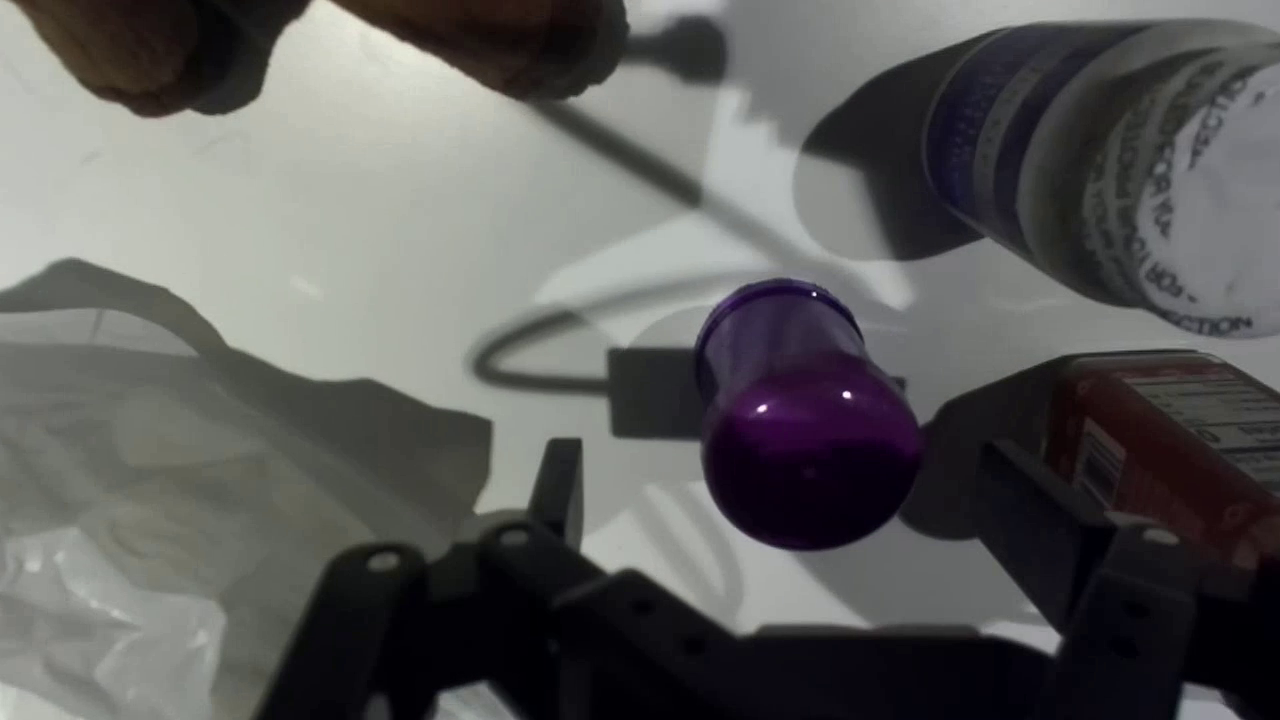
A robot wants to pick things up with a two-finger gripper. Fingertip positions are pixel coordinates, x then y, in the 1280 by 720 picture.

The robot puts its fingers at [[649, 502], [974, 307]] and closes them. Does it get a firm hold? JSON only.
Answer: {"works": true}

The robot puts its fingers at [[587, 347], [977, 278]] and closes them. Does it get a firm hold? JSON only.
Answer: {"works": false, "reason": "slips"}

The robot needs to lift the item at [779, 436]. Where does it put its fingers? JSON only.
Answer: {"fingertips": [[657, 441], [934, 354]]}

